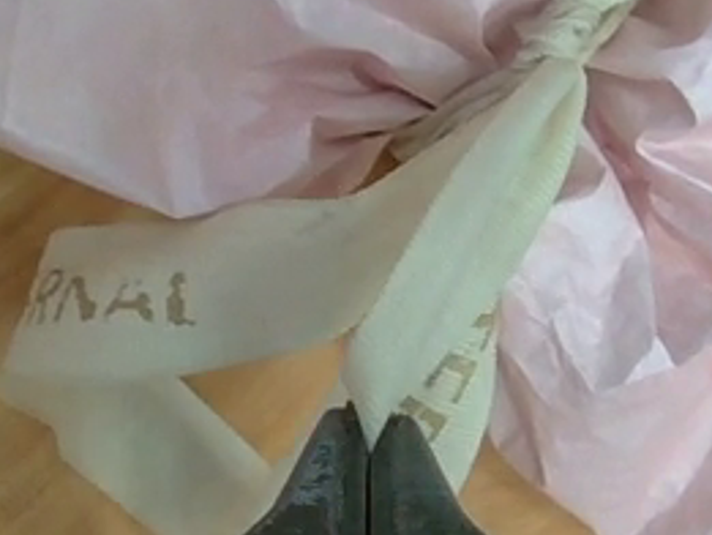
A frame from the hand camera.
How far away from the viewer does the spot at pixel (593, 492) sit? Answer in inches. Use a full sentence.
Seen from the camera, the spot at pixel (593, 492) lies at a depth of 8.7 inches.

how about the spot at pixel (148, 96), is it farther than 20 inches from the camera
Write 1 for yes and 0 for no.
0

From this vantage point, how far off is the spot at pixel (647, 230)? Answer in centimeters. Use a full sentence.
Along the camera's viewing axis, the spot at pixel (647, 230) is 20.0 centimeters out.

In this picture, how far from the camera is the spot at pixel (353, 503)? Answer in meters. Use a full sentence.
In camera coordinates, the spot at pixel (353, 503) has a depth of 0.111 meters.

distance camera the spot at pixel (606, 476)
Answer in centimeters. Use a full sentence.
From where the picture was taken, the spot at pixel (606, 476) is about 21.6 centimeters away.

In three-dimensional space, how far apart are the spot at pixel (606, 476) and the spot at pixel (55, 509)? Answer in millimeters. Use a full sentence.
The straight-line distance between the spot at pixel (606, 476) and the spot at pixel (55, 509) is 103 millimeters.

